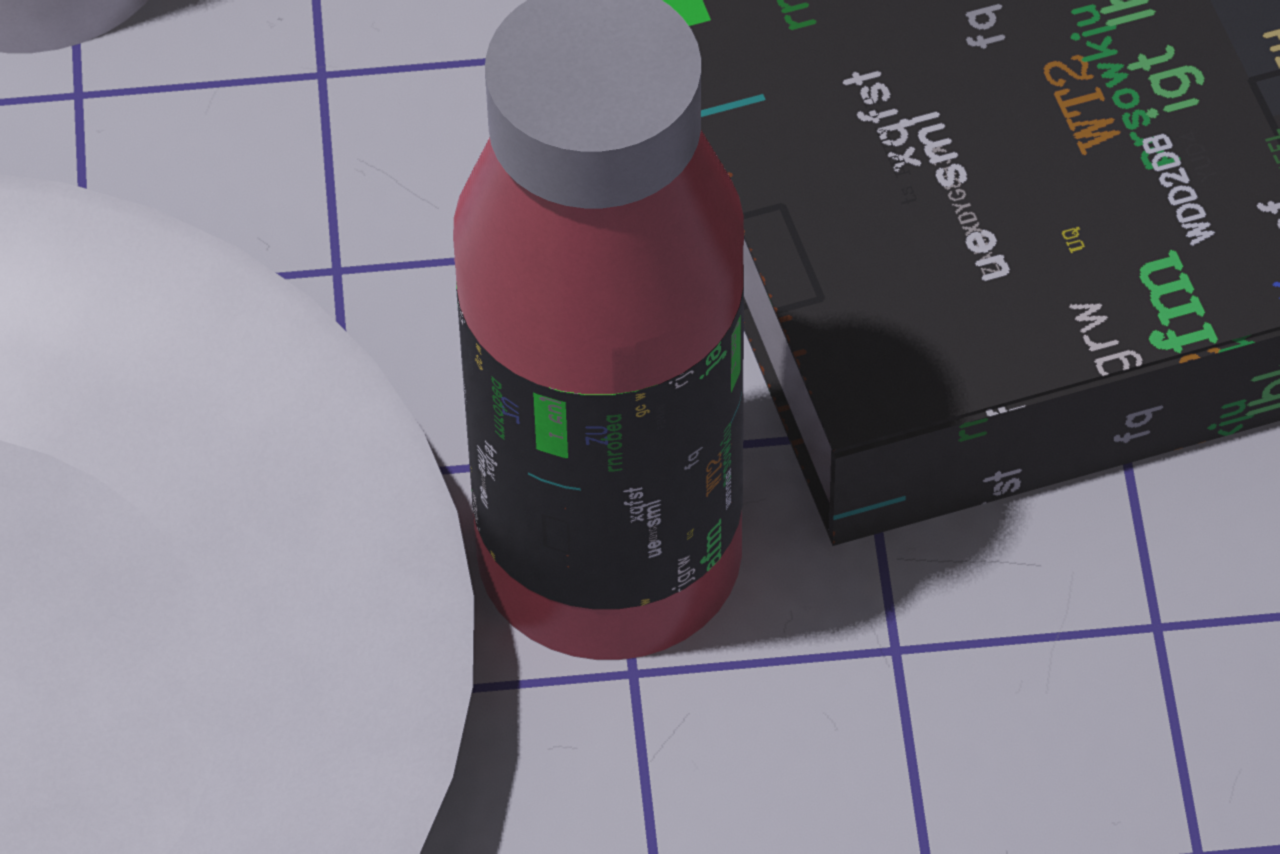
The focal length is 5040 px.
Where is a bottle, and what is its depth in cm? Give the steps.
Pixel: (601, 333)
Edges: (459, 330), (743, 330)
Size in the image = 743 - 459 = 284 px
Real size: about 4.2 cm
Depth = focal length * real size / size in the image = 5040 * 4.2 / 284 = 74.5 cm
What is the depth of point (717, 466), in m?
0.76
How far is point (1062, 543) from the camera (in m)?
0.80
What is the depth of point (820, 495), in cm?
80.3
